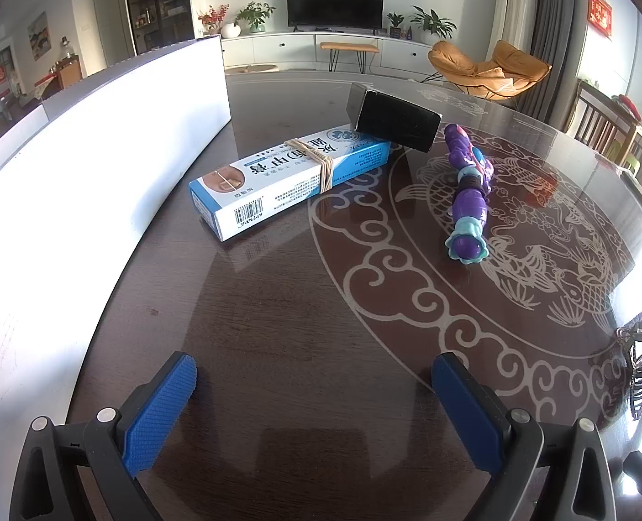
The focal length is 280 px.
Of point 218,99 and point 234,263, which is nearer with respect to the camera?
point 234,263

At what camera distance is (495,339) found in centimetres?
12.1

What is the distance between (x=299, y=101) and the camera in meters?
0.31

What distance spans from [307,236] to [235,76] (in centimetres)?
44.4

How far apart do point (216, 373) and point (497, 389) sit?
0.430ft

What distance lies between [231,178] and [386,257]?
0.326ft

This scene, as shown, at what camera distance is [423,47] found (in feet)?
6.59

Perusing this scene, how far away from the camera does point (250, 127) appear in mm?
258

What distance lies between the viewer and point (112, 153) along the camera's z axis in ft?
0.38

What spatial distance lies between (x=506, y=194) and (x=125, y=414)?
11.02 inches

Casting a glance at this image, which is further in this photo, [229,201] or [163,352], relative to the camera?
[229,201]

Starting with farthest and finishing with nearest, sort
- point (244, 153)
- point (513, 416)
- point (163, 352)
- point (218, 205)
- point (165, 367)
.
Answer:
point (244, 153) > point (218, 205) > point (163, 352) > point (165, 367) > point (513, 416)

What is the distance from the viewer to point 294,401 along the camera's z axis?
0.10m

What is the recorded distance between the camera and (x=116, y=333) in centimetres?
11.8

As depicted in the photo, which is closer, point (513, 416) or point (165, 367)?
point (513, 416)

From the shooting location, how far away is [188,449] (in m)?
0.09

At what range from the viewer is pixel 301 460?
8.9 centimetres

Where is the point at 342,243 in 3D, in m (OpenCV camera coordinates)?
(0.012, -0.010, 0.158)

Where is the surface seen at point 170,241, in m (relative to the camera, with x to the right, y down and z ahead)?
(-0.094, -0.013, 0.158)

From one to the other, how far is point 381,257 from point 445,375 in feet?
0.25

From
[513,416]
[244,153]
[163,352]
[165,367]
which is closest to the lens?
[513,416]

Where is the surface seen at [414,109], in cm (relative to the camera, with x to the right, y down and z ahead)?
(6.5, -10.4, 16.6)

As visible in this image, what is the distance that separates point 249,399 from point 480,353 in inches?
4.29
